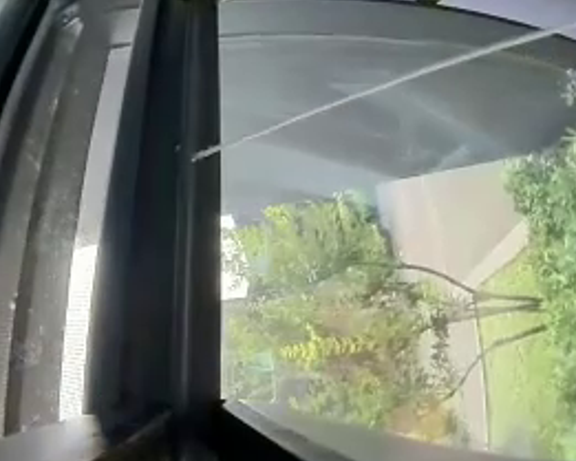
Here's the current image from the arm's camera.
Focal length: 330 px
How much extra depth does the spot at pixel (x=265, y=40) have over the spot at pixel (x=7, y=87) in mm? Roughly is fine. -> 181 millimeters.
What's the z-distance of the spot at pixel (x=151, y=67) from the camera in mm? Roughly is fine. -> 127 millimeters.
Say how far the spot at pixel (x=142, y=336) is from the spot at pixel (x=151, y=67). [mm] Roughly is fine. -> 111 millimeters.
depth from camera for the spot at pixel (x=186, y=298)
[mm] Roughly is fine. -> 107 millimeters.
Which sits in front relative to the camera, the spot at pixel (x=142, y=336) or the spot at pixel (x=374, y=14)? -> The spot at pixel (x=142, y=336).
